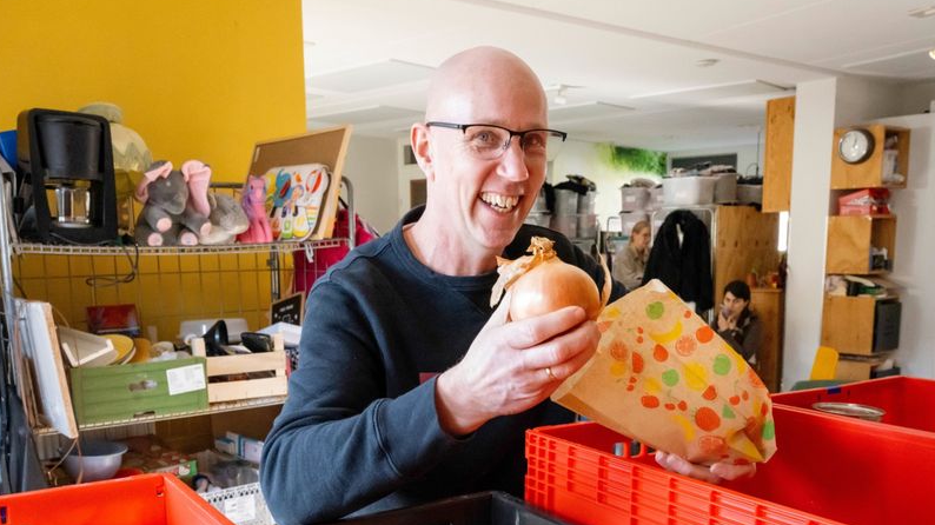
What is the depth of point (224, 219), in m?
2.76
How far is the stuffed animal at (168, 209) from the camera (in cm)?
260.4
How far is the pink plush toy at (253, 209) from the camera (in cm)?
286.7
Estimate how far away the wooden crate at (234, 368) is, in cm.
275.6
